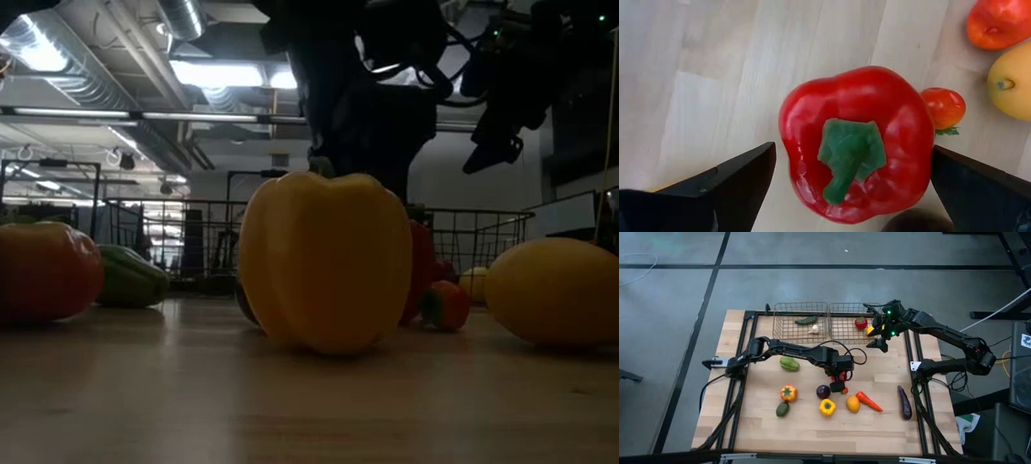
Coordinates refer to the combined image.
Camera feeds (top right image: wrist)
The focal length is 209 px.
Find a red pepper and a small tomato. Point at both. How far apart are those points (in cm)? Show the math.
Red pepper: pixel (857, 142), depth ≈ 8.3 cm
Small tomato: pixel (942, 106), depth ≈ 13.8 cm
Offset in the image plane ≈ 6.7 cm
Depth offset = 13.8 − 8.3 = 5.5 cm
Straight-line distance = √(offset in the image plane² + depth offset²) = √(6.7² + 5.5²) = 8.7 cm
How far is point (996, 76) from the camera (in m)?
0.141
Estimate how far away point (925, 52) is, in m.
0.163
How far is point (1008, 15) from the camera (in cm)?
12.8
